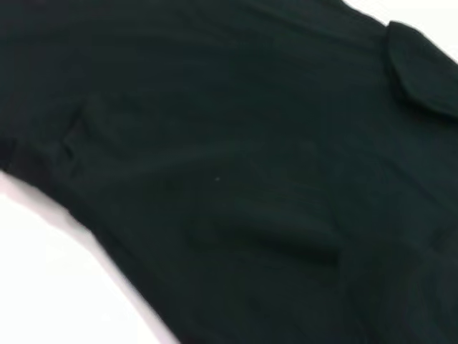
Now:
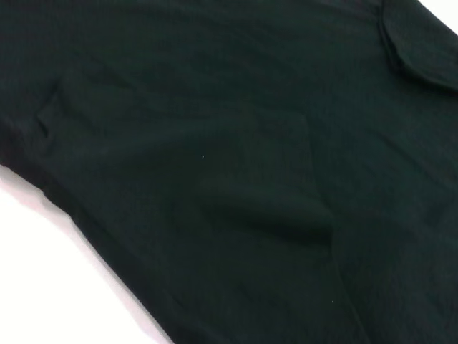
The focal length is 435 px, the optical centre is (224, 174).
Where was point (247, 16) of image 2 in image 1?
[258, 45]
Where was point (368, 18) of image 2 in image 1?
[374, 47]
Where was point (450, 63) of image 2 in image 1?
[454, 91]
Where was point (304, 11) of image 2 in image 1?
[312, 41]
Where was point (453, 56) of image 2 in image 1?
[457, 85]
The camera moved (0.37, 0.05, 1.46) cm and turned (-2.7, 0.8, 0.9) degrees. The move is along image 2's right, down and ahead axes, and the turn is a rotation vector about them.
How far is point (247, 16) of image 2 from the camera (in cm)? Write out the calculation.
Same point in image 1: (258, 45)
Lens distortion: small
With the camera's turn undone = (258, 45) rotated by (2.7, -0.8, -0.9) degrees = (250, 22)
Disparity in y = 22 - 16 = 6 px, too small to triangulate
Depth ≈ 44.7 cm
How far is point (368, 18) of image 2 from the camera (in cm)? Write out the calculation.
Same point in image 1: (374, 47)
Lens distortion: small
With the camera's turn undone = (374, 47) rotated by (2.7, -0.8, -0.9) degrees = (367, 23)
Disparity in y = 23 - 18 = 5 px, too small to triangulate
Depth ≈ 50.5 cm
